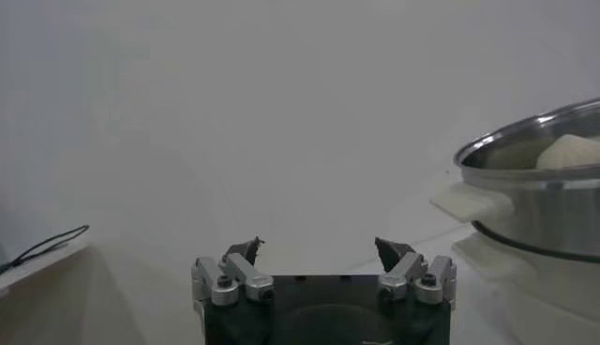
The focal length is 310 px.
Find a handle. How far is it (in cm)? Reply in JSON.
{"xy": [470, 202], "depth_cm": 28.9}
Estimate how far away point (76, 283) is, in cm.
65.8
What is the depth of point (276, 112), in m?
0.614
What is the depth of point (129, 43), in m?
0.583
